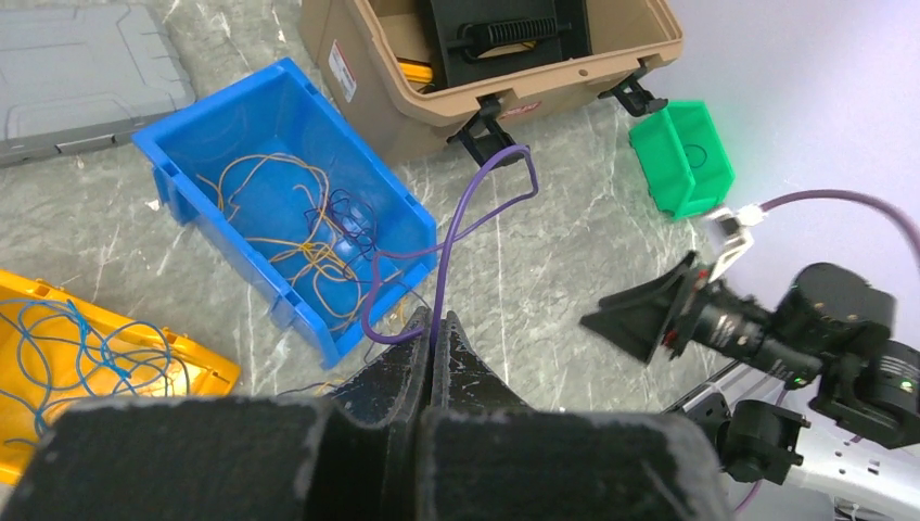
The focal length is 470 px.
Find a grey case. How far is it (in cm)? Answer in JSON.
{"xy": [93, 78], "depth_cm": 40.7}
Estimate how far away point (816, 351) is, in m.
0.396
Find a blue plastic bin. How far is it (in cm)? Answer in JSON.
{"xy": [269, 114], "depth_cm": 46.1}
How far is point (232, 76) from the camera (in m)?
0.514
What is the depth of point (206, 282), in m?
0.447
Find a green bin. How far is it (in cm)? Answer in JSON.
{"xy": [675, 141], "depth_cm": 71.1}
